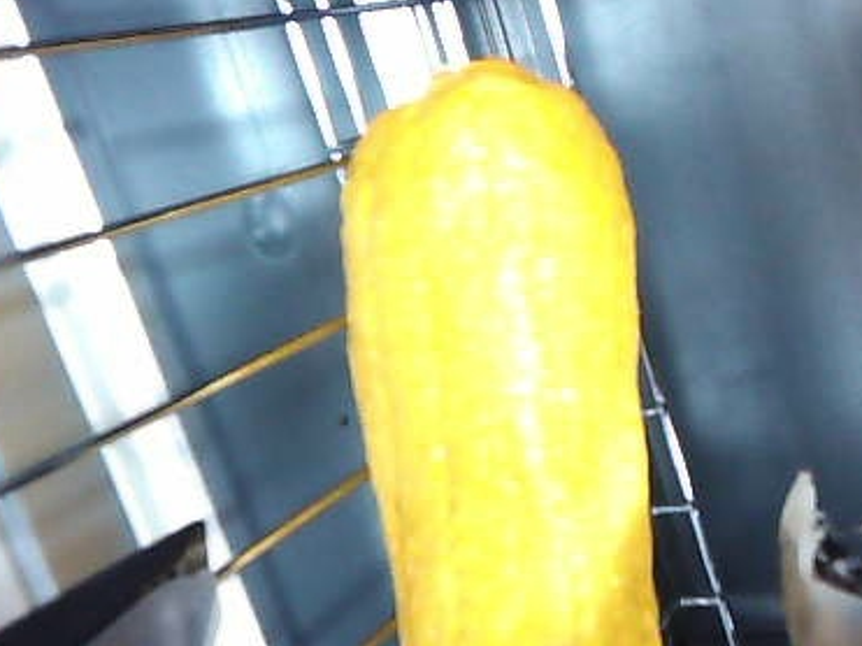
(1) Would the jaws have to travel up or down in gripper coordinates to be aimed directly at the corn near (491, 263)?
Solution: Up.
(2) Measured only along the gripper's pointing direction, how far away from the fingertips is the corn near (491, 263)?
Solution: About 2.4 centimetres.
